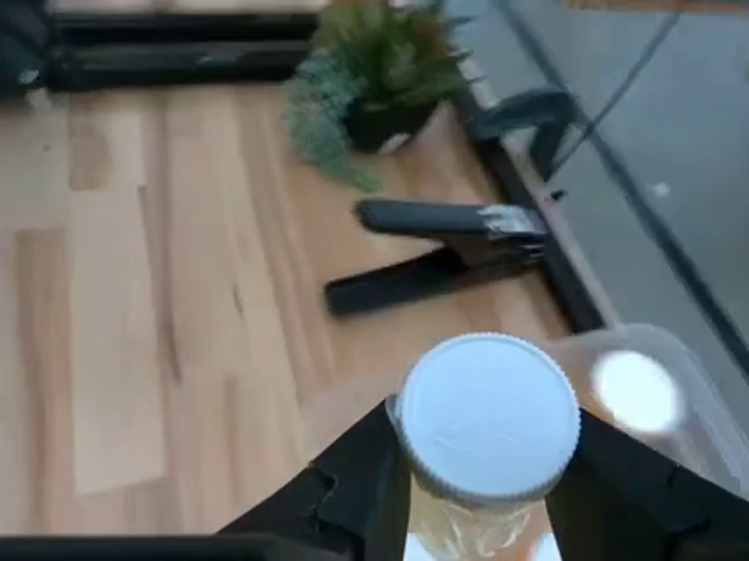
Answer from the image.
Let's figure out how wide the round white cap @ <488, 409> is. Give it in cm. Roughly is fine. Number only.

3

